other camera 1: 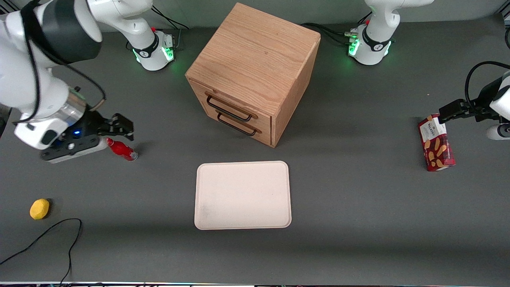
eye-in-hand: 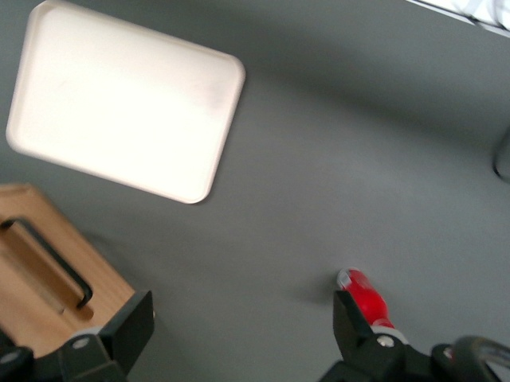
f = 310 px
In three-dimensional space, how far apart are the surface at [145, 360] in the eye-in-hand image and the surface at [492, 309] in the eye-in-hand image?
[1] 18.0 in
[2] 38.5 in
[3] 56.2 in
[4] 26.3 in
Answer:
4
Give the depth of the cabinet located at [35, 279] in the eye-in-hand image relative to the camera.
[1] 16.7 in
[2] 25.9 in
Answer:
1
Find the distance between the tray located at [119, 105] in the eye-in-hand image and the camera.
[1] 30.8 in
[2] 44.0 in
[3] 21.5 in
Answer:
3
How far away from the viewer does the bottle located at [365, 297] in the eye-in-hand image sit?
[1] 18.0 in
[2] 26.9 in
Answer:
1
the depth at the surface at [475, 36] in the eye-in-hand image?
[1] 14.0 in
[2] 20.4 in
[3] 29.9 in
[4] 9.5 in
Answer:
2
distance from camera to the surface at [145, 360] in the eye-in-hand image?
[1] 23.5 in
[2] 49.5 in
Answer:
1
